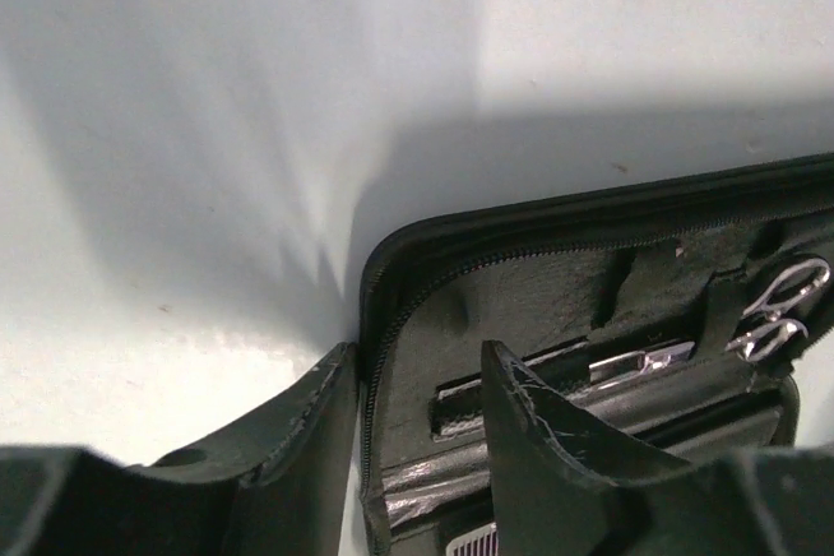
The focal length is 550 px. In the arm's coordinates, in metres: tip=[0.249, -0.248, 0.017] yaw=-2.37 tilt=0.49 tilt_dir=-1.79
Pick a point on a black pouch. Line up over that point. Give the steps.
Black pouch: pixel (594, 277)
Going straight down, the gripper lands at: (418, 353)
Error right in the picture ≈ 0.053 m
Error up in the picture ≈ 0.013 m
Picture right, in the arm's axes = (cos(yaw), sin(yaw)) = (cos(-2.37), sin(-2.37)) = (-0.717, -0.697)
Picture up, in the arm's axes = (-sin(yaw), cos(yaw)) = (0.697, -0.717)
Move = error right × picture right + error up × picture up = 0.053 × (-0.717, -0.697) + 0.013 × (0.697, -0.717) = (-0.029, -0.046) m
Target = tip + move = (0.249, -0.248) + (-0.029, -0.046) = (0.220, -0.294) m
Length of the move = √((-0.029)² + (-0.046)²) = 0.054 m
Lined up before moving (within 0.02 m)? 0.054 ≥ 0.02, so no
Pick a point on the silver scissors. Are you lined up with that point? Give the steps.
Silver scissors: pixel (801, 279)
Going straight down, the gripper lands at: (418, 353)
Error right in the picture ≈ 0.157 m
Error up in the picture ≈ -0.017 m (measured in the arm's xy plane; from this camera angle, the point appears above the landing spot)
Picture right, in the arm's axes = (cos(yaw), sin(yaw)) = (cos(-2.37), sin(-2.37)) = (-0.717, -0.697)
Picture up, in the arm's axes = (-sin(yaw), cos(yaw)) = (0.697, -0.717)
Move = error right × picture right + error up × picture up = 0.157 × (-0.717, -0.697) + (-0.017) × (0.697, -0.717) = (-0.124, -0.097) m
Target = tip + move = (0.249, -0.248) + (-0.124, -0.097) = (0.125, -0.345) m
Length of the move = √((-0.124)² + (-0.097)²) = 0.157 m
Lined up (within 0.02 m)? 0.157 ≥ 0.02, so no
